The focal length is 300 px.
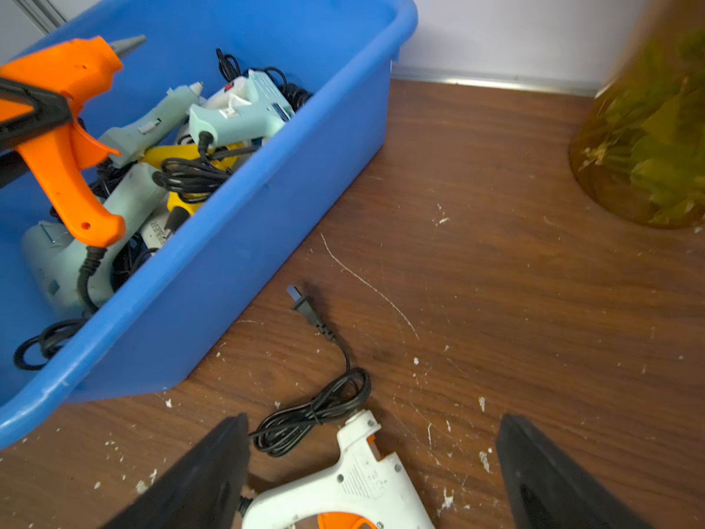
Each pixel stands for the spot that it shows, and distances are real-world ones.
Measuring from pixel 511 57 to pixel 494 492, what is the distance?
0.415m

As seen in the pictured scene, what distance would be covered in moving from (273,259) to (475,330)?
0.634 ft

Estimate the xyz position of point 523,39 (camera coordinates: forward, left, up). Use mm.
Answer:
(328, -193, 236)

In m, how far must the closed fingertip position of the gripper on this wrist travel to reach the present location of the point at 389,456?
0.143

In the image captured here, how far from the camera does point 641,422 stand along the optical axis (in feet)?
0.686

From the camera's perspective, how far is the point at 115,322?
0.536 ft

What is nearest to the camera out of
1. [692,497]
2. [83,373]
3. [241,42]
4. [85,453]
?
[83,373]

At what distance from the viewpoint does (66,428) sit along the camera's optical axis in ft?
0.909

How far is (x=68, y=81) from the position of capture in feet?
0.691

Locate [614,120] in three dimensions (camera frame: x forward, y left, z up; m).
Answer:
(0.245, -0.223, 0.115)

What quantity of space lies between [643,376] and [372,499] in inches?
8.79

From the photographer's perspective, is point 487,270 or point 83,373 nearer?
point 83,373

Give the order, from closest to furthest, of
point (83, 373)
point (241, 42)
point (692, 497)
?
point (83, 373)
point (692, 497)
point (241, 42)

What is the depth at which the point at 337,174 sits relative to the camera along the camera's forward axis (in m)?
0.294

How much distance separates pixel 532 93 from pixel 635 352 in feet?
0.984

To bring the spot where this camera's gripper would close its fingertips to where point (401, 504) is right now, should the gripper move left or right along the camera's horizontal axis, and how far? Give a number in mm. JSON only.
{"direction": "right", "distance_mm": 24}

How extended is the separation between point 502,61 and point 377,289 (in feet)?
1.003

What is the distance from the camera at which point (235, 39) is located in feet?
1.301

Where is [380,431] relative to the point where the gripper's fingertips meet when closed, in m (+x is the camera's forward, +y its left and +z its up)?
(0.141, -0.014, -0.073)

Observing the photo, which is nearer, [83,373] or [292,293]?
[83,373]

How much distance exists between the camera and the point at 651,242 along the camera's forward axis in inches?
10.37

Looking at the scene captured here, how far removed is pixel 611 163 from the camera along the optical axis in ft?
0.848

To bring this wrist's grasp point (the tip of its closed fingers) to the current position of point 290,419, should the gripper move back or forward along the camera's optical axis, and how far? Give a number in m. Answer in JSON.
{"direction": "forward", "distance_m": 0.138}

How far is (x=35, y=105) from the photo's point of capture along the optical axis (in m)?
0.196

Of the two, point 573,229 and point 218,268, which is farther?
point 573,229

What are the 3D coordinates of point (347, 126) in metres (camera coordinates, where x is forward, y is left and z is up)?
(0.258, 0.003, 0.111)

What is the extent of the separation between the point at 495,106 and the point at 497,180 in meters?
0.114
